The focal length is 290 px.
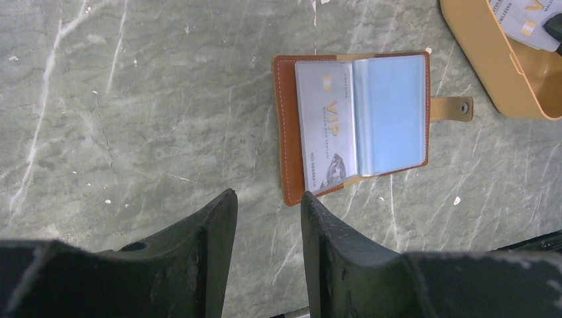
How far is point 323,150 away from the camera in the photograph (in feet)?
0.69

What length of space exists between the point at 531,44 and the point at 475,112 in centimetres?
7.3

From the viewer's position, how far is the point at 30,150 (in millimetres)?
163

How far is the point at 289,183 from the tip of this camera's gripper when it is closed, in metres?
0.05

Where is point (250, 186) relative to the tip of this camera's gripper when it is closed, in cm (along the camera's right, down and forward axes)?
(-1.6, 0.2, 6.7)

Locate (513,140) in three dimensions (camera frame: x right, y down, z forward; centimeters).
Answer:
(26.8, -2.3, 32.4)

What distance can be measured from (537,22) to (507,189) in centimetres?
18.8

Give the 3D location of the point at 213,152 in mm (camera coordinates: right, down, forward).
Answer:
(-47, -6, 202)

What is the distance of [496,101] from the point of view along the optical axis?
287 mm

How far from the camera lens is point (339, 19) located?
0.22 meters

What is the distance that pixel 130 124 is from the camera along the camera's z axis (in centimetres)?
18.0

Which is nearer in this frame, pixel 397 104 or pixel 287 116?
pixel 287 116

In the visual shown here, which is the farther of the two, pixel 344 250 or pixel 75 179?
pixel 75 179

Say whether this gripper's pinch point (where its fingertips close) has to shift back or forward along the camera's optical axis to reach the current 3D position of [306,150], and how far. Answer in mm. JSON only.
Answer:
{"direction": "forward", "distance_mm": 49}

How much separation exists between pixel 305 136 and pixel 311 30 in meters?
0.08

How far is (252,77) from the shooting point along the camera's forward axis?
0.20 meters

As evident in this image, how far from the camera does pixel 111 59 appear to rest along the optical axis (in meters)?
0.17

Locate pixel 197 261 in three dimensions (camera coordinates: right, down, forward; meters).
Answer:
(-0.022, 0.027, 0.076)

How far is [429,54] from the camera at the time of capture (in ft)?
0.85

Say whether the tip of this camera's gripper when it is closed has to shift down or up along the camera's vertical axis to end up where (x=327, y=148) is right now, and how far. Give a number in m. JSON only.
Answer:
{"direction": "up", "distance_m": 0.026}

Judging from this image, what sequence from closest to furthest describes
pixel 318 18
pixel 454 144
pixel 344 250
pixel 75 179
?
1. pixel 344 250
2. pixel 75 179
3. pixel 318 18
4. pixel 454 144

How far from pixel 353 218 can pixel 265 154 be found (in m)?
0.10

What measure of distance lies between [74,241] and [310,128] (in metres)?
0.17

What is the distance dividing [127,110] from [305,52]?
0.13m

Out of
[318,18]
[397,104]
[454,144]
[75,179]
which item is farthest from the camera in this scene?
[454,144]

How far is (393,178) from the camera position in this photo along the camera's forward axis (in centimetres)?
26.7

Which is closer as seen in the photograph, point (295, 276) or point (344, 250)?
point (344, 250)
